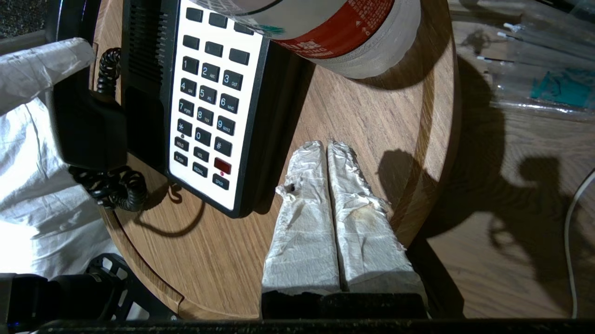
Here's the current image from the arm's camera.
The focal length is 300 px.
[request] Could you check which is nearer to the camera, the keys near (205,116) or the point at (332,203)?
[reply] The point at (332,203)
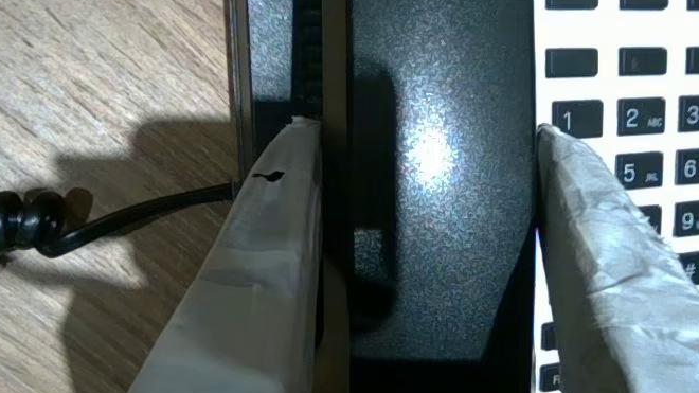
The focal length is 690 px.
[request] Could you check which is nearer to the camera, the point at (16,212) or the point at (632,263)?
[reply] The point at (632,263)
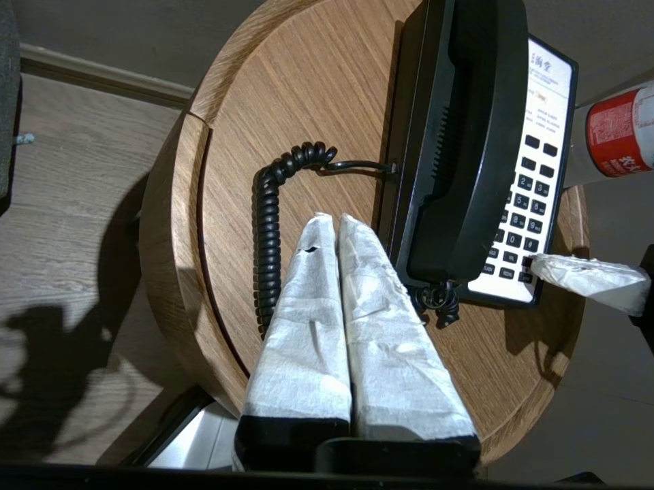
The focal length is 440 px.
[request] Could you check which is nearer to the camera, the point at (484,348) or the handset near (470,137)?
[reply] The handset near (470,137)
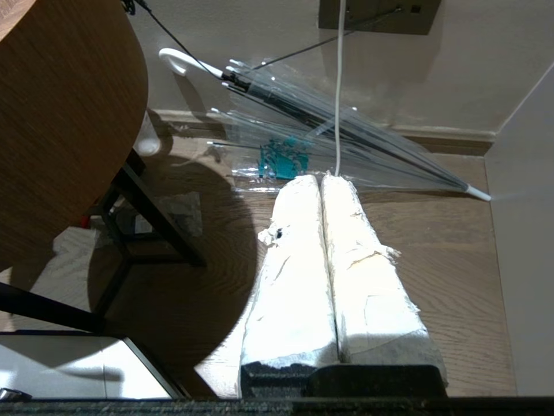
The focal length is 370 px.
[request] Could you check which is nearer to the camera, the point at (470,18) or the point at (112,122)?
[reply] The point at (112,122)
